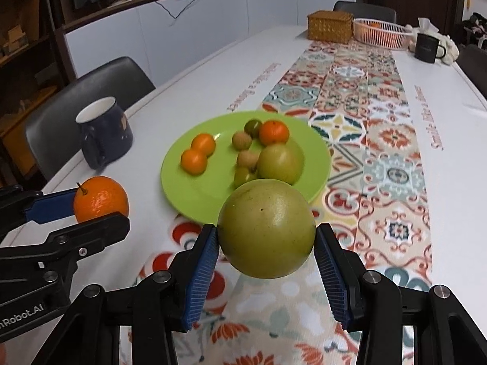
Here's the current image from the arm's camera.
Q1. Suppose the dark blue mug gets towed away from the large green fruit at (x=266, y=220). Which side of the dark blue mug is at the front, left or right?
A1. Left

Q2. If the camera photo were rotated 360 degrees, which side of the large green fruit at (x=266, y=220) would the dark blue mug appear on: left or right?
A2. Left

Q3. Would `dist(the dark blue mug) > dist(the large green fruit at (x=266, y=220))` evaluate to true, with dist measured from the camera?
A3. Yes

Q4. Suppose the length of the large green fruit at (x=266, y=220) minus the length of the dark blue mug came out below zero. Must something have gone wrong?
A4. No

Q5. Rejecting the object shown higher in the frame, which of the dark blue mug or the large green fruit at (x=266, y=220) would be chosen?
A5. The large green fruit

